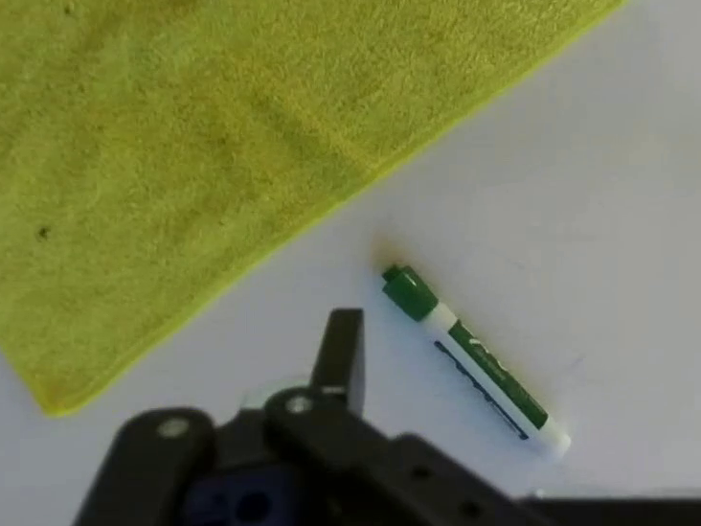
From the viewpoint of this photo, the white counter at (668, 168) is 32cm away.
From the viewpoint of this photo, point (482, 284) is 34cm away.
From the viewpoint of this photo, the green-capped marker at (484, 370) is 33cm away.
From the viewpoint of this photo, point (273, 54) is 34cm away.
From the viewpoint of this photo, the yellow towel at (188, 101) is 35cm away.
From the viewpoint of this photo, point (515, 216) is 33cm away.
